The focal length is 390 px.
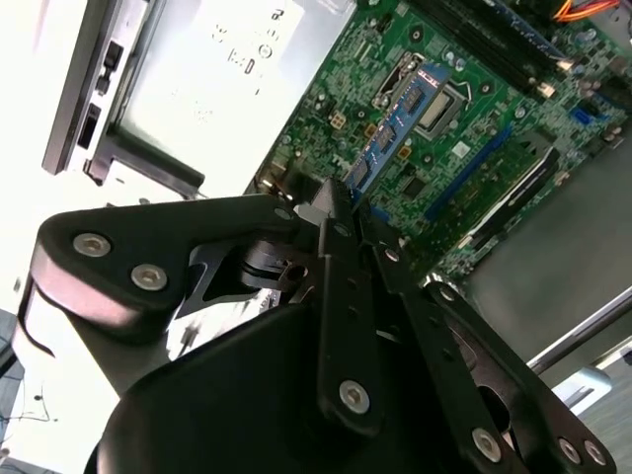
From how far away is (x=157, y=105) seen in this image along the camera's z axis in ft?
0.676

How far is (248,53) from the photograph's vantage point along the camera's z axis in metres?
0.192

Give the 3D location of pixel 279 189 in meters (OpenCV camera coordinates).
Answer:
(-0.030, -0.038, 0.333)

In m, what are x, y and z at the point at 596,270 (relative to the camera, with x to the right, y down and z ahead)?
(0.217, 0.028, 0.298)

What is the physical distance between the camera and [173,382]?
0.200 feet

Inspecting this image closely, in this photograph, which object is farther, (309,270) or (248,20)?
(248,20)

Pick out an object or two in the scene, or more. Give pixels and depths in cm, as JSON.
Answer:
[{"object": "ram", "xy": [393, 133], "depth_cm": 15.2}]

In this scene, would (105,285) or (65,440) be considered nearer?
(105,285)

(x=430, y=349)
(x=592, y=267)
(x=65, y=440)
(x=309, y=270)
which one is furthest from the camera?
(x=65, y=440)

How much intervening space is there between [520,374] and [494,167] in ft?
0.872

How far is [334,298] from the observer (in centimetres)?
8.7

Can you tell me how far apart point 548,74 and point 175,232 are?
335 millimetres

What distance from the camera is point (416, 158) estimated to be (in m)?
0.362

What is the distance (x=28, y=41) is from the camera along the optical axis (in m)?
0.185

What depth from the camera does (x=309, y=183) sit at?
31.5 centimetres

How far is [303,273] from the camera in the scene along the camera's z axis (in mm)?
116

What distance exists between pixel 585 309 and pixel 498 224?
4.62 inches

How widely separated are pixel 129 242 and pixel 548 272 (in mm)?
354
